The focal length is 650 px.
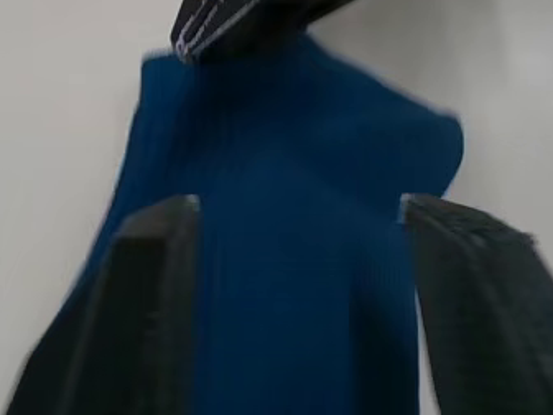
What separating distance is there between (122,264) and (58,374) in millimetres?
14

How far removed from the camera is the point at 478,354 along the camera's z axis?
0.07m

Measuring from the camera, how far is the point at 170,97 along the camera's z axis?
17.4cm

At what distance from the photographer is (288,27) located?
13.4 centimetres

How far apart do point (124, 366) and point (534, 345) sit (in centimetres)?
3.9

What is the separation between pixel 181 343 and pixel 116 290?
0.01 m

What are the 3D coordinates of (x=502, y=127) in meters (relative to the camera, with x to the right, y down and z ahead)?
(0.068, -0.024, 0.200)

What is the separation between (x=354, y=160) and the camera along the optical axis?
0.16m

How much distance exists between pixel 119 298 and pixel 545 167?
0.505 feet

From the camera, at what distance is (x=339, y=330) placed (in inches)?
4.55

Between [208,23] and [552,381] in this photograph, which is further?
[208,23]

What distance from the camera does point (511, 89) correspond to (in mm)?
214

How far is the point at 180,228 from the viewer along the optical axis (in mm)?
81

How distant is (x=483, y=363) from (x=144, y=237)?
0.04m

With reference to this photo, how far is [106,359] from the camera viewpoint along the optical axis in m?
0.06

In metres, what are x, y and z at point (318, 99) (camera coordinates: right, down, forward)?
(0.011, -0.028, 0.171)

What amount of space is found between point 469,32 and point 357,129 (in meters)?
0.10

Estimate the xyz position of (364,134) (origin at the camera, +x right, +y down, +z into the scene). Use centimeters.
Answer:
(2.2, -1.8, 16.2)

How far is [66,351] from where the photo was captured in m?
0.07
